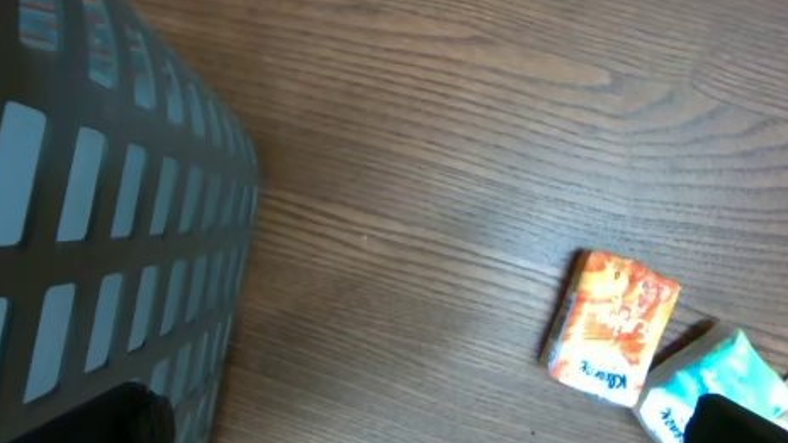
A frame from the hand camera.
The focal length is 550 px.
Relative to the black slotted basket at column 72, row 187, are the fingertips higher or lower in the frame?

Lower

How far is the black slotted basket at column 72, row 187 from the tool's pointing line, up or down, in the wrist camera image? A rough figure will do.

Up: 0.03 m

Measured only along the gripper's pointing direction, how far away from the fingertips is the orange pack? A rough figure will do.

0.19 m

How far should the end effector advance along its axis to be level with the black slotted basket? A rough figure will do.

0.04 m

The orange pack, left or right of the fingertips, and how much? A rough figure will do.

Right: 0.11 m

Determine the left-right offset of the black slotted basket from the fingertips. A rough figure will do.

Left: 0.08 m

